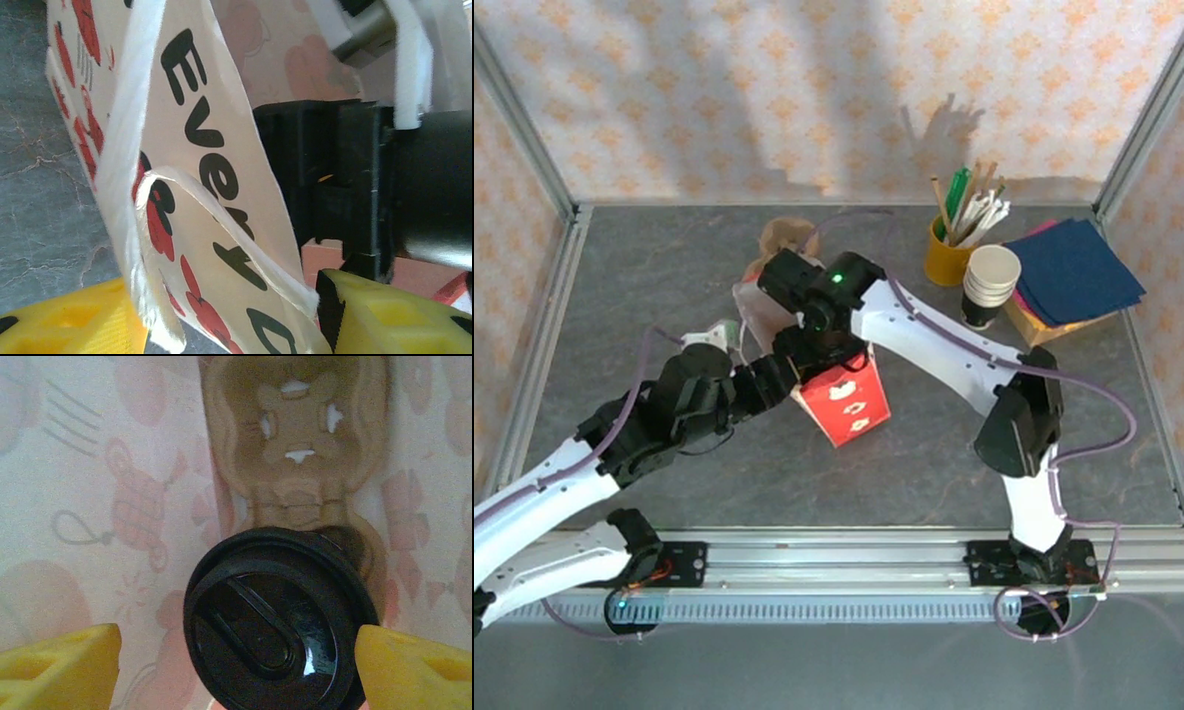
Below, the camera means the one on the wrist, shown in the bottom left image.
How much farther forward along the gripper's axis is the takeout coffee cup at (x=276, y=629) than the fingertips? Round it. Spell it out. Three centimetres
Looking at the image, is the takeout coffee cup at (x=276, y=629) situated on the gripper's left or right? Right
